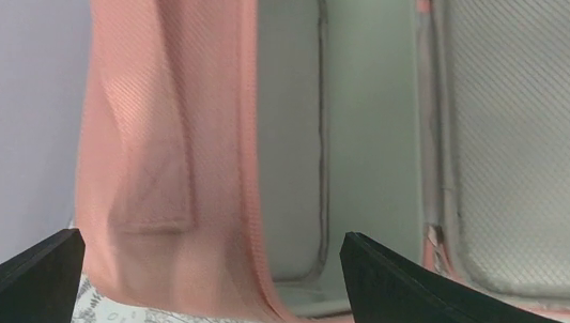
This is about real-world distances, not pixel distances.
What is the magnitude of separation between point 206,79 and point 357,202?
22.3 centimetres

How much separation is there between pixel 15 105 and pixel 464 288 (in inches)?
16.52

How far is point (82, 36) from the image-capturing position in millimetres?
437

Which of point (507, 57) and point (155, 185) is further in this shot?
point (507, 57)

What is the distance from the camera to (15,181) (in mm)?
421

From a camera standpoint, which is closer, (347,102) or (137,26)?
(137,26)

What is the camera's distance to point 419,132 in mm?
341

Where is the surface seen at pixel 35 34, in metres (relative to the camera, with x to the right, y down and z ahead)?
(-0.226, -0.115, 0.393)

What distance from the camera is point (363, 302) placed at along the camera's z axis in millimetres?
132

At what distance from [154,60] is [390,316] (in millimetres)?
100

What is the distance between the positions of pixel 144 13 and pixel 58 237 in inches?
2.94

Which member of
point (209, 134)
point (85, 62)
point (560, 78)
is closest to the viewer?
point (209, 134)

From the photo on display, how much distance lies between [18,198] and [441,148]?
0.39m

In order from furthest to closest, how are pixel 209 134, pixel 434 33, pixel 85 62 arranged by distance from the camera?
pixel 85 62 > pixel 434 33 > pixel 209 134

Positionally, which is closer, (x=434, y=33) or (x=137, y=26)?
(x=137, y=26)

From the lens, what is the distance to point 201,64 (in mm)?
146

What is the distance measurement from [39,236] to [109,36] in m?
0.40

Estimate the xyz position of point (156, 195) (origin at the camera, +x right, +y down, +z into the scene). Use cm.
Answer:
(-4.2, 1.1, 14.7)

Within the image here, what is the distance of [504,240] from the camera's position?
308mm

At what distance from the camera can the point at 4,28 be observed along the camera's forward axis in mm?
366

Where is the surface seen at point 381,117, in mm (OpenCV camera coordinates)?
(69, -32, 354)

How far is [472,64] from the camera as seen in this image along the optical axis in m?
0.34

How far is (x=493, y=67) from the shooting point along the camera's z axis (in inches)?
13.03
